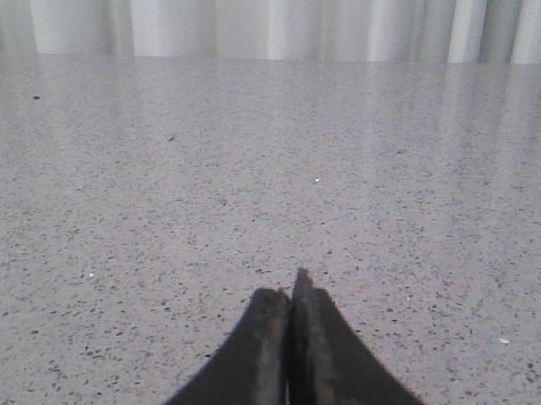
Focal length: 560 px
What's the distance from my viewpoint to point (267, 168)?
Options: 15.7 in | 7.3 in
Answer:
15.7 in
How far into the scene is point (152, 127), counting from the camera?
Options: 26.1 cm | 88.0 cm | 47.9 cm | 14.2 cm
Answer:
47.9 cm
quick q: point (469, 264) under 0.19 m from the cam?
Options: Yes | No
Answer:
No
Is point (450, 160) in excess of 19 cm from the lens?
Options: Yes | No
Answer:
Yes
